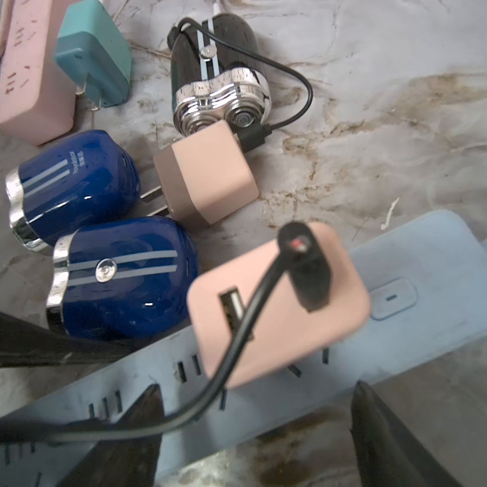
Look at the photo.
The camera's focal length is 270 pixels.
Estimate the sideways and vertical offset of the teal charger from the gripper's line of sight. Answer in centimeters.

left by 10.3 cm, then up by 11.2 cm

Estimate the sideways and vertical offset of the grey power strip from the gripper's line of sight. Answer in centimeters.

right by 6.9 cm, then up by 2.5 cm

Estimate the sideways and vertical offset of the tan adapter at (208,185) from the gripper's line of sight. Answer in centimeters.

left by 2.5 cm, then up by 5.2 cm

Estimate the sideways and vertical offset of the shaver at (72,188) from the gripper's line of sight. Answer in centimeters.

left by 10.0 cm, then up by 4.7 cm

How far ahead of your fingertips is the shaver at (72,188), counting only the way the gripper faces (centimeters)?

7.8 cm

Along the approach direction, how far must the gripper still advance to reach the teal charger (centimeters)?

13.5 cm

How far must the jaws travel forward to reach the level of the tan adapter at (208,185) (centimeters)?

6.7 cm

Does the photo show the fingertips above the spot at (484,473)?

yes

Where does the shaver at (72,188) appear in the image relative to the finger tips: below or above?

above

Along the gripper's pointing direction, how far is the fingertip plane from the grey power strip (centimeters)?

2.0 cm

